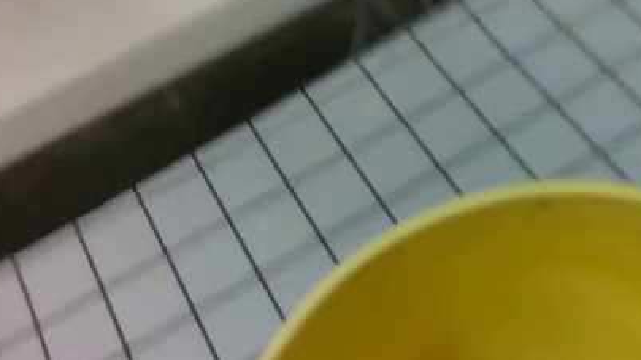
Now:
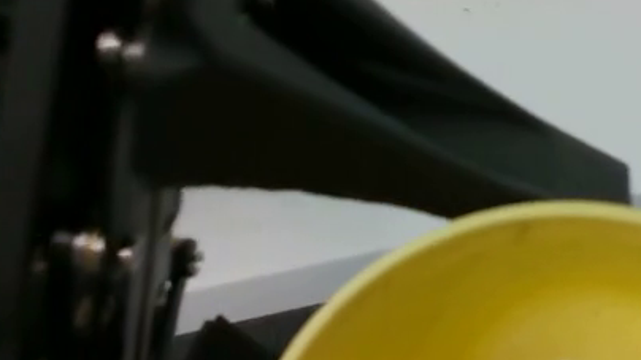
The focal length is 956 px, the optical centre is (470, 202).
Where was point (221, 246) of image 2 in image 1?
out of view
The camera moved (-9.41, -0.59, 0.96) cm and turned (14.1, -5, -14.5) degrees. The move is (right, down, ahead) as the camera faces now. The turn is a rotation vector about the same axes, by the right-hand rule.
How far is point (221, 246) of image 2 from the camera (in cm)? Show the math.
In image 1: out of view, so can't triangulate
Estimated depth ≈ 53.4 cm
